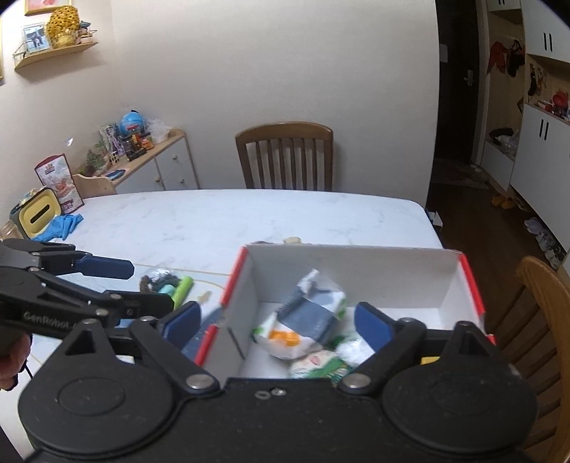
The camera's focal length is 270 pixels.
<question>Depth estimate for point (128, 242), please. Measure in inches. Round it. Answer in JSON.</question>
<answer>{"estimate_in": 22}</answer>
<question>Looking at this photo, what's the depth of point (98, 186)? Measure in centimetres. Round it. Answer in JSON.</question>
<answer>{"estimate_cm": 82}</answer>
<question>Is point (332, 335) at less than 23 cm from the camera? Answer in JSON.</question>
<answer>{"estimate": false}</answer>
